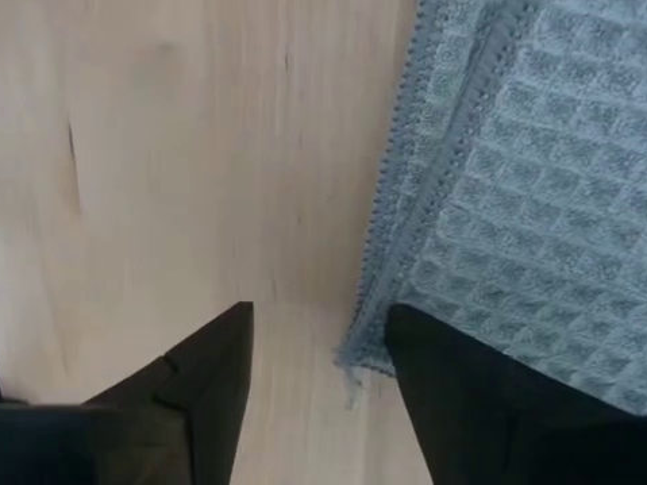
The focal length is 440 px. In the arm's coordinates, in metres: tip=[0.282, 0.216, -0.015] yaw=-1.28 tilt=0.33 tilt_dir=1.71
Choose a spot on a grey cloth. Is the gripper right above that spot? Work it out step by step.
Grey cloth: at (549, 235)
Where the gripper would land: (336, 318)
Offset right in the picture: about 0.042 m
Offset up in the picture: about 0.027 m
Picture right, in the arm's axes = (cos(yaw), sin(yaw)) = (cos(-1.28), sin(-1.28)) = (0.287, -0.958)
Picture up, in the arm's axes = (-sin(yaw), cos(yaw)) = (0.958, 0.287)
Move = offset right * picture right + offset up * picture up = 0.042 * (0.287, -0.958) + 0.027 * (0.958, 0.287) = (0.038, -0.032) m
Target = tip + move = (0.282, 0.216) + (0.038, -0.032) = (0.320, 0.184) m
Length of the move = sqrt(0.038^2 + (-0.032)^2) = 0.050 m
Lined up (within 0.02 m)? 0.050 >= 0.02, so no
